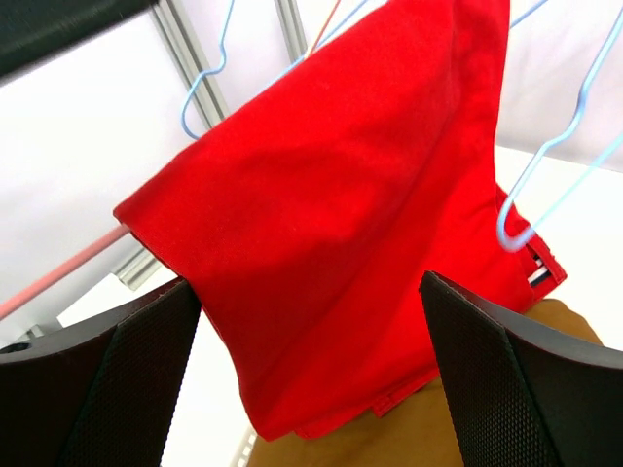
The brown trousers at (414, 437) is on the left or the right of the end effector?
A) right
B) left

A

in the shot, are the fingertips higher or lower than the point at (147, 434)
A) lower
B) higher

B

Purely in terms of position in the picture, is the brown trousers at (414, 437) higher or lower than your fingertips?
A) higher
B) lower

B

